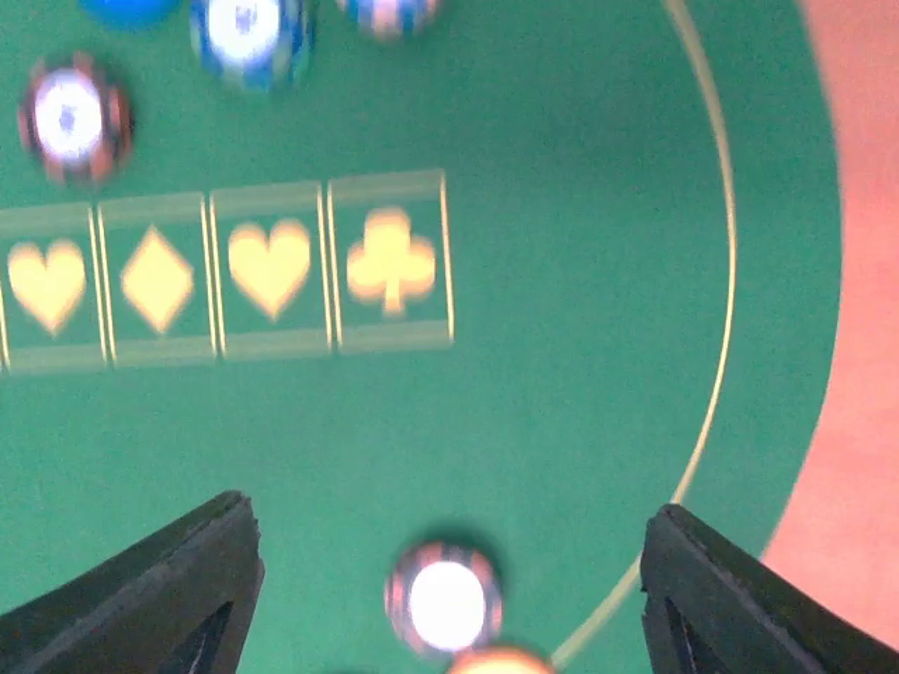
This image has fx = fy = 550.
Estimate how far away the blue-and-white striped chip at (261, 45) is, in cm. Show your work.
Real size ≈ 4.1 cm
Endpoints: (193, 45), (311, 45)
Size in pixels = 311 - 193 = 118 px
Distance from the camera = focal length · real size / size in pixels = 550 · 4.1 / 118 = 19.1 cm
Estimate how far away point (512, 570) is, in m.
0.204
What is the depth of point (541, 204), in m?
0.195
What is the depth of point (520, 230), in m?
0.196
